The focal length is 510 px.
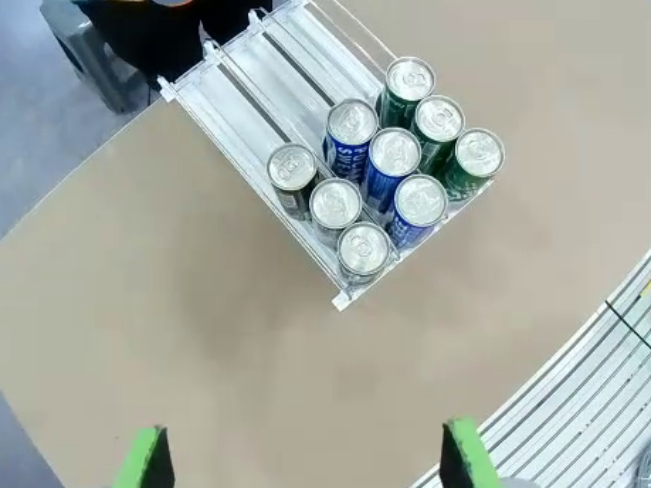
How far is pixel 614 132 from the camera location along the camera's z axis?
25.52 inches

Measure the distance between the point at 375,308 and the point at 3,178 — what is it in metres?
1.56

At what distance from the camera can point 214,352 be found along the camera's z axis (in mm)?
597

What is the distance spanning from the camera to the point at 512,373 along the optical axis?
592 millimetres

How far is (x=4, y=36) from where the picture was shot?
5.465 ft

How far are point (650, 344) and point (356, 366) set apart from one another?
1.731 ft

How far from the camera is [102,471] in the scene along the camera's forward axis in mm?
569

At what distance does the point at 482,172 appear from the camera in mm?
489

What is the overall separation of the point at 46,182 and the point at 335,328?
1.39 meters

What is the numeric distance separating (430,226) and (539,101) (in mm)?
320

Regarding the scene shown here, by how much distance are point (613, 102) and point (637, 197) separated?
146 millimetres

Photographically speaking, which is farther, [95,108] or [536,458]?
[95,108]

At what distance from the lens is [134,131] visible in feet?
2.12

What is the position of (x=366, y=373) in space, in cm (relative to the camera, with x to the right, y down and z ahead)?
(5.0, 15.4, 59.3)

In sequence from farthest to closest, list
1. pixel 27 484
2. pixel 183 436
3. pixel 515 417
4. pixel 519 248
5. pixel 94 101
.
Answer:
pixel 94 101, pixel 27 484, pixel 515 417, pixel 519 248, pixel 183 436

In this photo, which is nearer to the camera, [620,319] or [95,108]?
[620,319]

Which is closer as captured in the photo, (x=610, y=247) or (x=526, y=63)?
(x=610, y=247)

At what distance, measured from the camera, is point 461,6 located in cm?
68.0

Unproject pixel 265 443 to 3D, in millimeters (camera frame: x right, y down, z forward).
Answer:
(-71, 239, 578)

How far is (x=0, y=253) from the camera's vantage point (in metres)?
0.62

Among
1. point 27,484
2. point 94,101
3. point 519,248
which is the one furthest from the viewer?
point 94,101

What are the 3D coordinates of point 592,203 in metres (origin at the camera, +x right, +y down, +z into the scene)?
(0.363, -0.059, 0.630)

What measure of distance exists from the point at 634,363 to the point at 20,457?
5.708 feet
